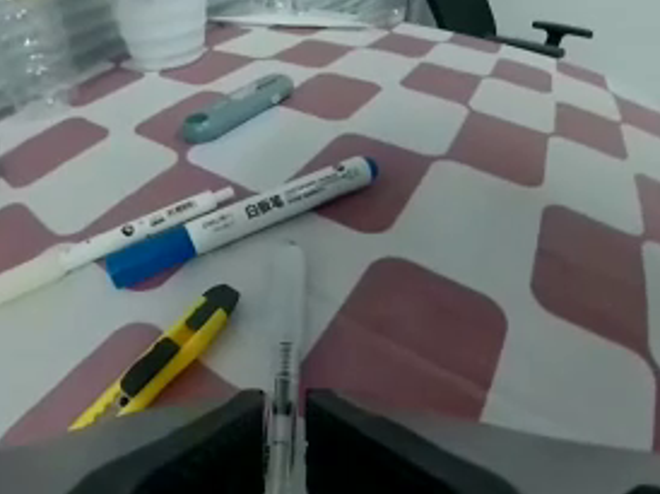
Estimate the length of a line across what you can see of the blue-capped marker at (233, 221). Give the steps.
True span: about 14.2 cm
Endpoints: (111, 274), (375, 161)
Span in the image = sqrt((375 - 111)^2 + (274 - 161)^2) = 287 px
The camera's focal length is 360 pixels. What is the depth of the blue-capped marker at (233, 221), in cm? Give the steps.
Distance = focal length * true span / span in the image = 360 * 14.2 / 287 = 17.8 cm
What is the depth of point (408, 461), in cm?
5.9
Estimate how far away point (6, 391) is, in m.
0.116
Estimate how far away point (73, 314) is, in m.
0.144
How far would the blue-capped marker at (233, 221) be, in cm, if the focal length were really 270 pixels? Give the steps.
Distance = focal length * true span / span in the image = 270 * 14.2 / 287 = 13.4 cm
